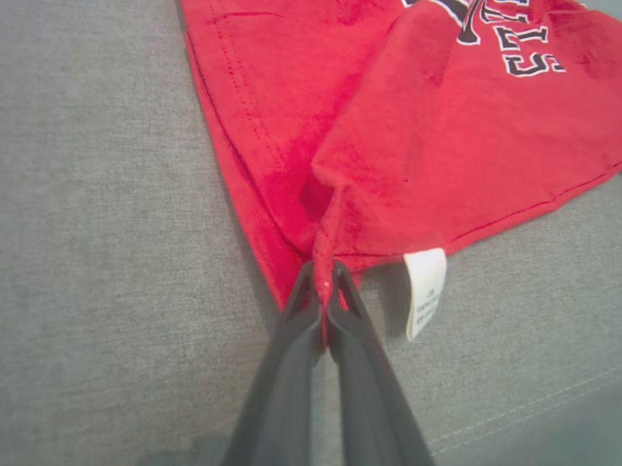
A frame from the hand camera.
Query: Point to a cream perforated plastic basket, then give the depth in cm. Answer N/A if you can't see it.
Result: N/A
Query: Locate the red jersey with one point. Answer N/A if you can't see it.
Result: (466, 130)
